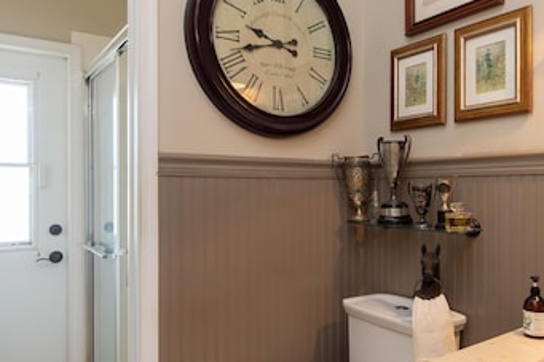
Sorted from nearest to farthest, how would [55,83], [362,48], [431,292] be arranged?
[431,292] → [362,48] → [55,83]

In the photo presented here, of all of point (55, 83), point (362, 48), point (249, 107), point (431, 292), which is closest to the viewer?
point (431, 292)

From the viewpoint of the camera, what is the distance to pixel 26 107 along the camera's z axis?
8.70 ft

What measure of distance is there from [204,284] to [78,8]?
1.89m

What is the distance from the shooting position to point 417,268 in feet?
5.98

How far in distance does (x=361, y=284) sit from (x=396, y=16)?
3.96 feet

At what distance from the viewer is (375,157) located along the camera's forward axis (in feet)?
6.69

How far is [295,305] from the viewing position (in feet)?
6.29

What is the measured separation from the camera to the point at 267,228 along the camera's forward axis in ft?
6.11

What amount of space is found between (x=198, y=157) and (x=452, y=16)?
109 centimetres

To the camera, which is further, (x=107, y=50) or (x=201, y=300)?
(x=107, y=50)

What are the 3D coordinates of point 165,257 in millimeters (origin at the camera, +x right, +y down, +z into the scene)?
(-369, 275, 1650)

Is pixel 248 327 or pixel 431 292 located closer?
pixel 431 292

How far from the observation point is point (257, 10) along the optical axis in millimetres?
1857

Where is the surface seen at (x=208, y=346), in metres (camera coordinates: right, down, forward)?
(-0.23, 0.63, 1.72)

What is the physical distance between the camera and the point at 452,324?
1496mm

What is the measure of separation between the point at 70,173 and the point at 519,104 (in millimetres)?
2294

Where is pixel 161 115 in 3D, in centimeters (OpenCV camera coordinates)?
(-38, -22, 166)

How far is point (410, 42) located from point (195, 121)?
95 cm

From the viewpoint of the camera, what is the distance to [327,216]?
6.58 feet

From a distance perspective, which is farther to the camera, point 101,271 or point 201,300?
point 101,271

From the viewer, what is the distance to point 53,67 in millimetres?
2700

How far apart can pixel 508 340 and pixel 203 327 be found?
105 centimetres
